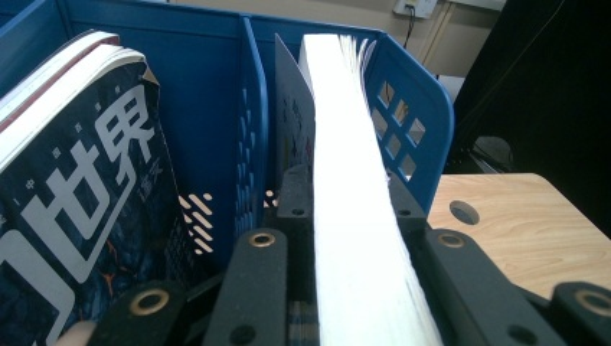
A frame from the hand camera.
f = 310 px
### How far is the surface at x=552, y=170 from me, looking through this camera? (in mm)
About 1391 mm.

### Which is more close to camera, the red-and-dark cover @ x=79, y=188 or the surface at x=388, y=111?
That would be the red-and-dark cover @ x=79, y=188.

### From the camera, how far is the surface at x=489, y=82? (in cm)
Its depth is about 138.7 cm.

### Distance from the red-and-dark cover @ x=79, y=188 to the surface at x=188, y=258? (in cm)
13.6 cm or so.

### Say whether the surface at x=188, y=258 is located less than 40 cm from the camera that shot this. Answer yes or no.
Yes.

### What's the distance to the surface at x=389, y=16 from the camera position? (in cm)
138.2 cm from the camera.

